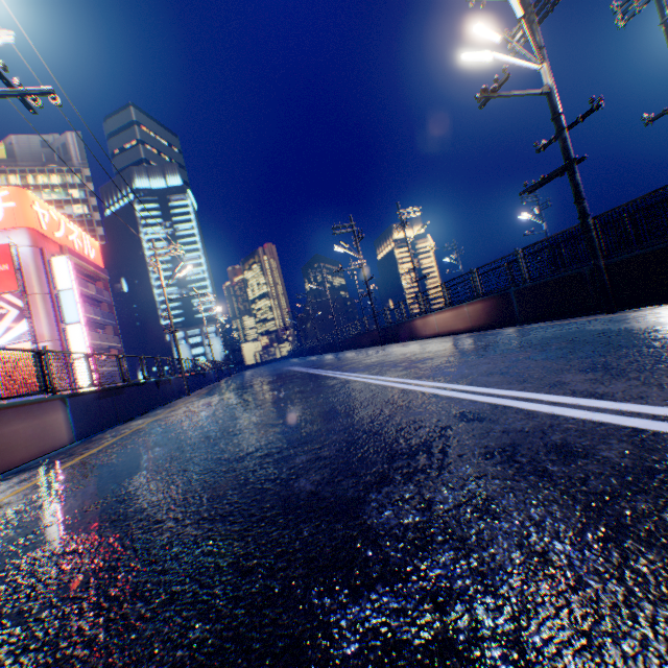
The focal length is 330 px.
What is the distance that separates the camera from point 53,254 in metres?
34.0

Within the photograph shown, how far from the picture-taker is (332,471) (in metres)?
2.49

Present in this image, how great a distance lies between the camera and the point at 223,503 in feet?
7.82

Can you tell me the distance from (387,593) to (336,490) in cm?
97

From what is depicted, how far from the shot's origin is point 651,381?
2740 millimetres

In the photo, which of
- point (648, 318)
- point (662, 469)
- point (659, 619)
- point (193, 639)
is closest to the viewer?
point (659, 619)

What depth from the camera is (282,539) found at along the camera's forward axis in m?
1.73

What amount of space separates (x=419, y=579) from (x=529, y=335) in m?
8.25

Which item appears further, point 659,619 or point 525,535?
point 525,535

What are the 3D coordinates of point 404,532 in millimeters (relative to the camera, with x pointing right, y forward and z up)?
(323, 1530, -911)

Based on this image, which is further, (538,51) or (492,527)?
(538,51)

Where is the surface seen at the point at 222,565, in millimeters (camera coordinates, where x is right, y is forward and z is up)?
(-541, 1627, -1126)

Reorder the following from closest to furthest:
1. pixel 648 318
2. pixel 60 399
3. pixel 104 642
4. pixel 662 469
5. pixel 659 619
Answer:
1. pixel 659 619
2. pixel 104 642
3. pixel 662 469
4. pixel 648 318
5. pixel 60 399

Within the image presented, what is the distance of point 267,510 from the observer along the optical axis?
2.10m

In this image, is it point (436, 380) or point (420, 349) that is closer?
point (436, 380)

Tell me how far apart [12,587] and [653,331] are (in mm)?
7262

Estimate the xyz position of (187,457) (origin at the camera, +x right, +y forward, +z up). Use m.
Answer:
(-1.80, 4.09, -1.51)

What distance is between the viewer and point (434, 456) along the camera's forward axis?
7.55ft

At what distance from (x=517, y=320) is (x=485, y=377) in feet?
29.6

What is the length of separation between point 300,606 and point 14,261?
4100 centimetres

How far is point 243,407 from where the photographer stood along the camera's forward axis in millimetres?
7762

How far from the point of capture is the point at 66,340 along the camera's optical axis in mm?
32531

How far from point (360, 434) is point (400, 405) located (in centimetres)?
100
